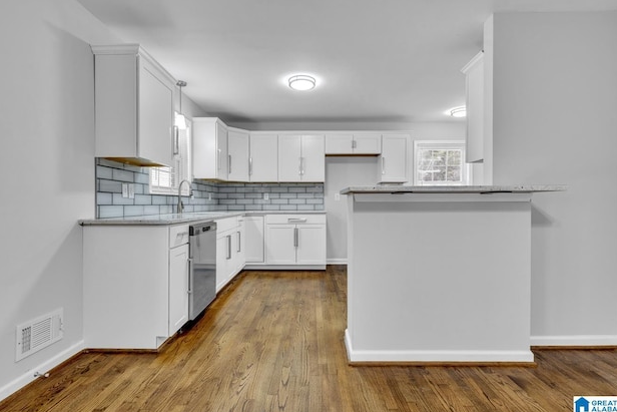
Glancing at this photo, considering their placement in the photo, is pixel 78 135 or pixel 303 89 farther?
pixel 303 89

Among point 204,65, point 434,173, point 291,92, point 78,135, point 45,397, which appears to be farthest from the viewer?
point 434,173

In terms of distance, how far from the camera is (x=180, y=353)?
2272 mm

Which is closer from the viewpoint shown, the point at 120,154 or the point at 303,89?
the point at 120,154

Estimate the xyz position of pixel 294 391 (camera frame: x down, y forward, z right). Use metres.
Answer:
(0.97, 1.79, -0.07)

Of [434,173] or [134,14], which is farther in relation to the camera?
[434,173]

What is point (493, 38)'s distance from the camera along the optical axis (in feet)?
8.00

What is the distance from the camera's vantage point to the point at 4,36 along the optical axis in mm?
1736

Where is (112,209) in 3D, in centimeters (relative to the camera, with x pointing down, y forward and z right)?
(2, 267, -152)

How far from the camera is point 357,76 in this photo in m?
3.63

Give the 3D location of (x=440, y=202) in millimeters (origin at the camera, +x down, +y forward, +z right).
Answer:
(-19, 2115, 815)

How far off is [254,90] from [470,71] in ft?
7.67

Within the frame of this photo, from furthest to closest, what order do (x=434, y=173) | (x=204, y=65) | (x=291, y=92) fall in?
(x=434, y=173) > (x=291, y=92) > (x=204, y=65)

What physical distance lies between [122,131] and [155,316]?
4.25 ft

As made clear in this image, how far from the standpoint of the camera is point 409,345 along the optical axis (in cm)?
212

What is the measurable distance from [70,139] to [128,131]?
0.35m

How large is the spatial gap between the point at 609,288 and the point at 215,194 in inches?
188

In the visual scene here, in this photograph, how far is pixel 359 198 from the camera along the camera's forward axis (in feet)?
6.95

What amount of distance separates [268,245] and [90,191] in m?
2.80

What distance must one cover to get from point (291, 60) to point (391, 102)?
5.99 feet

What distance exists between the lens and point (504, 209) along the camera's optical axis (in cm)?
213

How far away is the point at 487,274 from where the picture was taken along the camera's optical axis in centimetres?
213

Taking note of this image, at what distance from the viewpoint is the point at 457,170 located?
570 centimetres
